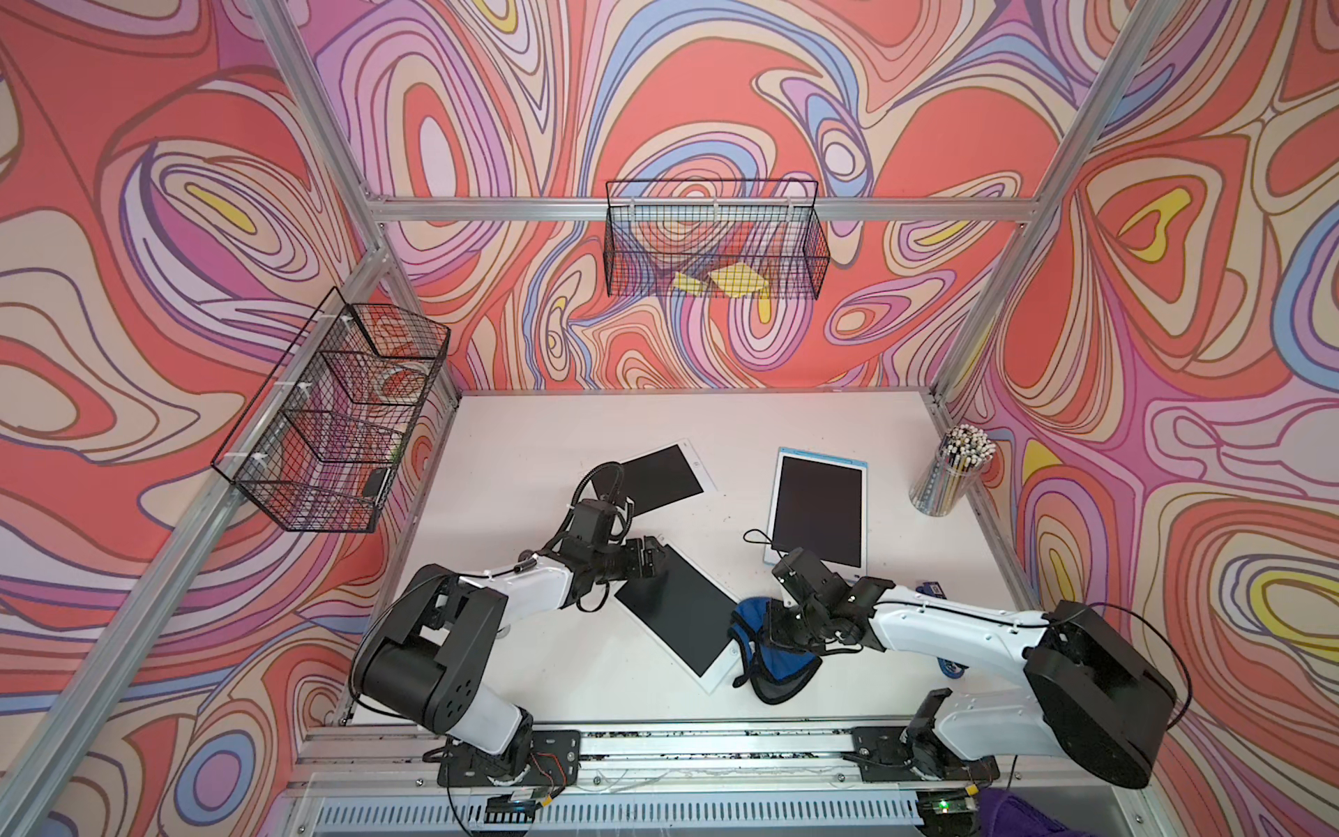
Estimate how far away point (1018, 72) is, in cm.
78.1
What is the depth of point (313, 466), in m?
0.742
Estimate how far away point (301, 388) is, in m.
0.719
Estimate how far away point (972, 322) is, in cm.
113.0
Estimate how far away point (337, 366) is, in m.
0.797
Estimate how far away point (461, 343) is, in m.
1.160
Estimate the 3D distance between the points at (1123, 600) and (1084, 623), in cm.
43.4
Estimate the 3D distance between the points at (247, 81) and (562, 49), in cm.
42.1
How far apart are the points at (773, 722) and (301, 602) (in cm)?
74.1
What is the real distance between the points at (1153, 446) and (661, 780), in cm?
84.0
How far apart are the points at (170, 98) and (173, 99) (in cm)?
0.6
